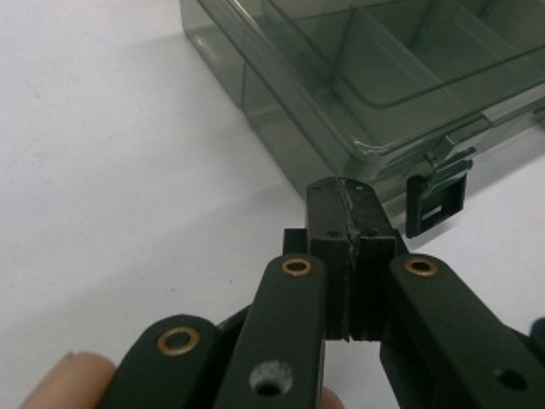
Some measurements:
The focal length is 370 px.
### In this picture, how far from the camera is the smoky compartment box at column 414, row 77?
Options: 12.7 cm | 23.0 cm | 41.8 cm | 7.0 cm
12.7 cm

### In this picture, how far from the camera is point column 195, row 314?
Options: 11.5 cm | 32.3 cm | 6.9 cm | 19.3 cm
11.5 cm

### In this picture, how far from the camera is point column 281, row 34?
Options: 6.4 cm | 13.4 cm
13.4 cm

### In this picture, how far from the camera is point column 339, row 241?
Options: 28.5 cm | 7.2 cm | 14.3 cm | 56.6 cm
7.2 cm

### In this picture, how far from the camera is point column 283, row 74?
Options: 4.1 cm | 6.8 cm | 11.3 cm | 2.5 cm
11.3 cm

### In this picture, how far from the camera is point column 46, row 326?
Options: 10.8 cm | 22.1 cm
10.8 cm

